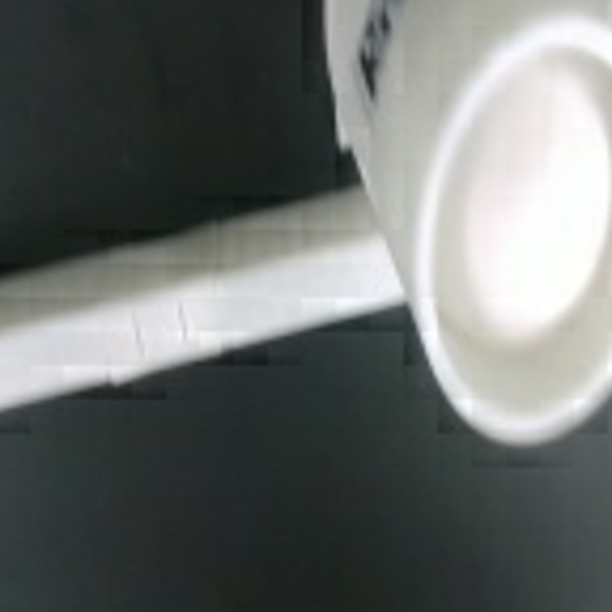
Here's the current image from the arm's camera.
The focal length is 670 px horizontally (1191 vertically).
What distance is pixel (605, 448) from the camera at? -> ~37.0 cm
Which of these is closer to the viewer: pixel (223, 320) or pixel (354, 384)? -> Pixel (223, 320)
Which has more distance from the camera: pixel (227, 108) or pixel (240, 592)? -> Pixel (240, 592)
